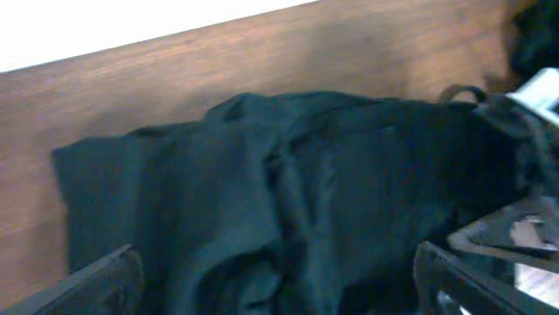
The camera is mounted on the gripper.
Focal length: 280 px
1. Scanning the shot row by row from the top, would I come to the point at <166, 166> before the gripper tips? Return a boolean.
true
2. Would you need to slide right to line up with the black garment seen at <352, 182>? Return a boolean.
true
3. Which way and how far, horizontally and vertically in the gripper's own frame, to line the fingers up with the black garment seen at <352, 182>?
6.7 centimetres to the right and 6.4 centimetres down
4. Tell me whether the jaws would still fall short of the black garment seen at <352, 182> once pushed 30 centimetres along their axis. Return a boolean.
false
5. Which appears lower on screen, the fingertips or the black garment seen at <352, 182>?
the fingertips
